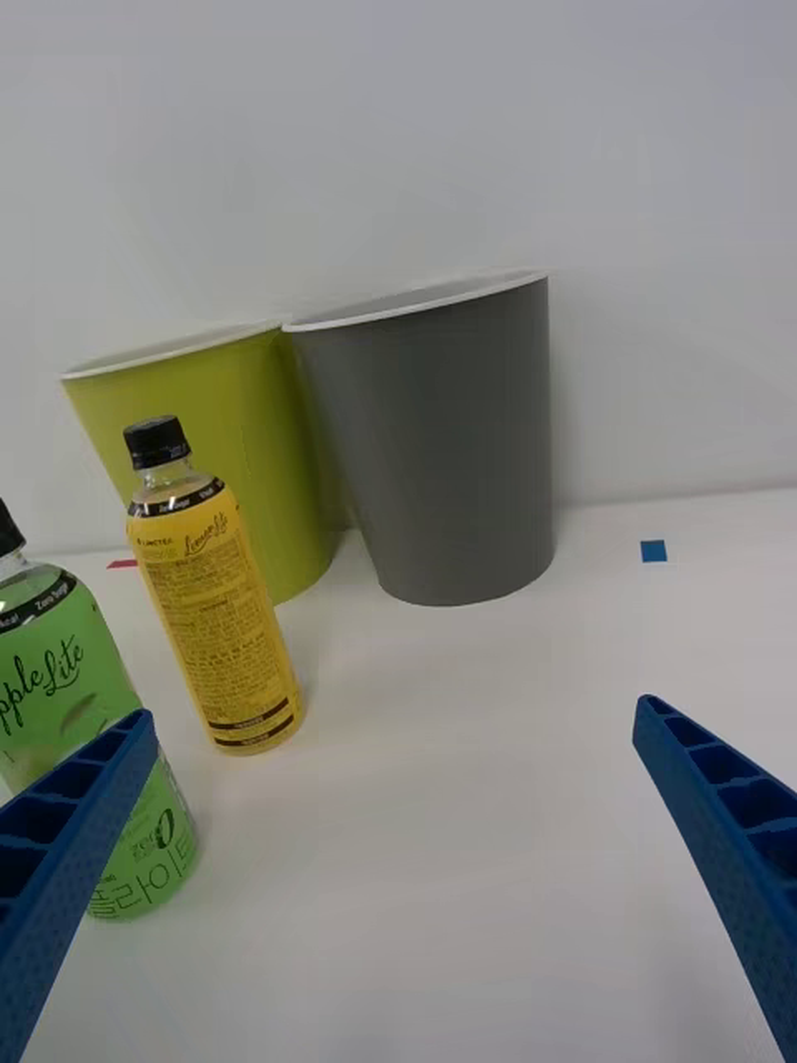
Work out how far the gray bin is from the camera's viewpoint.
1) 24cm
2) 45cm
2) 45cm
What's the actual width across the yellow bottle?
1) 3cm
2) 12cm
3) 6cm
3) 6cm
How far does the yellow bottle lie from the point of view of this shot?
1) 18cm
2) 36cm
2) 36cm
